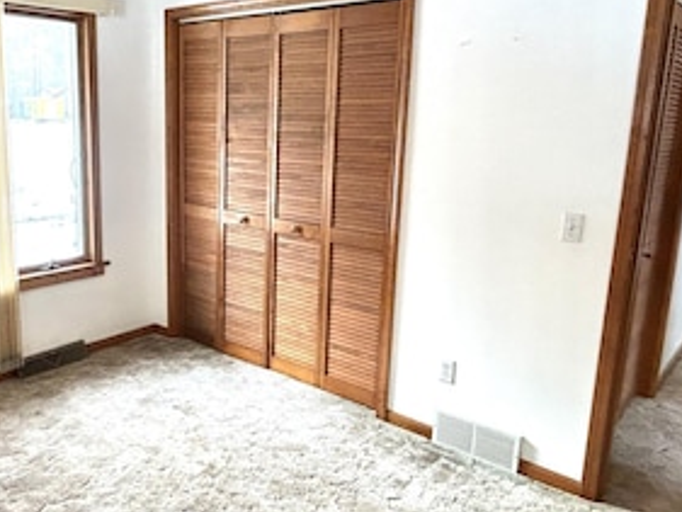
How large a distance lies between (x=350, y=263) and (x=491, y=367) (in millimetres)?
821

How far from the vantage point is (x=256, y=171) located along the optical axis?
351 cm

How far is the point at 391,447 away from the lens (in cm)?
298

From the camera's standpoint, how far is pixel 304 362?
357cm

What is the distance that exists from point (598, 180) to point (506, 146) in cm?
37

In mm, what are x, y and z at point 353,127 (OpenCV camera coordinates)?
(27, -625, 3134)

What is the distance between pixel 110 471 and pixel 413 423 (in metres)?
1.42

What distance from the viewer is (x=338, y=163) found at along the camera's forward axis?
3.21 metres

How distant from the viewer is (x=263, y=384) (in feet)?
11.5

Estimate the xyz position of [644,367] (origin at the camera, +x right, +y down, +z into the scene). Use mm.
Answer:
(1574, 596, 3835)

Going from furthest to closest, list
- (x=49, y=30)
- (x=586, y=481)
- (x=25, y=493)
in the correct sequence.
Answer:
(x=49, y=30) → (x=586, y=481) → (x=25, y=493)

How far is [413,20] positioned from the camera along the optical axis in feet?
9.38

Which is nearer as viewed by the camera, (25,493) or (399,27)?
(25,493)

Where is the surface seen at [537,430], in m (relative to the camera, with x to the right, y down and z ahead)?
(0.77, 0.72, 2.85)

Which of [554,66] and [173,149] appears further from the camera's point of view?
[173,149]

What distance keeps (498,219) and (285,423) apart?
136cm

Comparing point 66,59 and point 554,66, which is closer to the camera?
point 554,66

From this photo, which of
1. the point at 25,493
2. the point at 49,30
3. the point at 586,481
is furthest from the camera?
the point at 49,30

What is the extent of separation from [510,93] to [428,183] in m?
0.50

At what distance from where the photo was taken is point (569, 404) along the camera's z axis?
2.76 metres

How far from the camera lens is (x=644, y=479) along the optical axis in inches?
117

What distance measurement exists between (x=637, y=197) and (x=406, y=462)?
139 cm

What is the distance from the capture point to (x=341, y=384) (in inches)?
135
